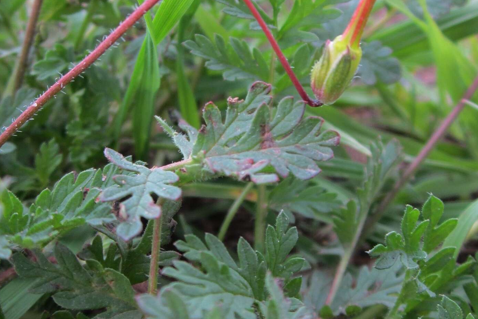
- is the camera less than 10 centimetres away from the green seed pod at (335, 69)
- yes
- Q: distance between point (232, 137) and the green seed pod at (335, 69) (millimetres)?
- approx. 13 millimetres
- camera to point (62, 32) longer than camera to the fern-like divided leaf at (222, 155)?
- yes
